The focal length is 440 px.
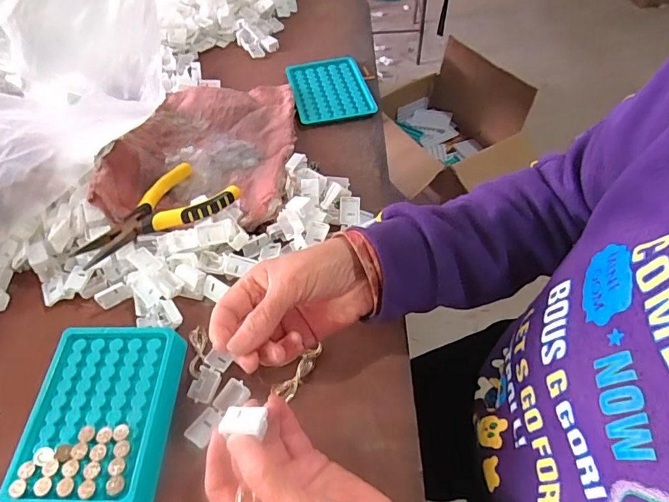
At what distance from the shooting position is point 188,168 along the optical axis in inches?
19.04

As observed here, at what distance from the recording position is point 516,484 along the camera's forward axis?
0.30 metres

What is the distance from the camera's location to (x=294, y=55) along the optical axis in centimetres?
66.2

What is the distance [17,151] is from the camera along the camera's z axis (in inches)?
13.86

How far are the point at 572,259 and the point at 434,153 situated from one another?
1.22 m

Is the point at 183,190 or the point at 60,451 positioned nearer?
the point at 60,451

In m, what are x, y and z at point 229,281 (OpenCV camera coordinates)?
(-0.099, 0.029, 0.413)

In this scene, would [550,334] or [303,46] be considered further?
[303,46]

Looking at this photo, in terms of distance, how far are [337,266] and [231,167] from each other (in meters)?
0.25

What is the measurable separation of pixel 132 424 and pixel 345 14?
63.9 centimetres

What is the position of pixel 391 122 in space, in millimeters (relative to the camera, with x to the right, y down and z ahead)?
(187, -427, 1502)

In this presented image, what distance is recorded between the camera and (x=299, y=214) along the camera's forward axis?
42.3 centimetres

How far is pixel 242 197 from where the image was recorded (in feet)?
1.50

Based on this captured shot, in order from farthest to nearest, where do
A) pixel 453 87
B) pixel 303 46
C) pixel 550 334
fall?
1. pixel 453 87
2. pixel 303 46
3. pixel 550 334

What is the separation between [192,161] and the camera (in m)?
0.50

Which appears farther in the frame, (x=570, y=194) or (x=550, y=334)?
(x=570, y=194)

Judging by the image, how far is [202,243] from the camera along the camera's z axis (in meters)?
0.40

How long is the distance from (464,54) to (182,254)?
4.254ft

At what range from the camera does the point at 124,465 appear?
0.954 ft

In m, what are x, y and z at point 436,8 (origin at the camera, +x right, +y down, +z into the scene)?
(0.509, -1.210, 2.290)

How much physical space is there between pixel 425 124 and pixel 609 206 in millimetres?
1367

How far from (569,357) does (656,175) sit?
10.9 cm

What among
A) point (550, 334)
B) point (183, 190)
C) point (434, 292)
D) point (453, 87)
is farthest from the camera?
point (453, 87)
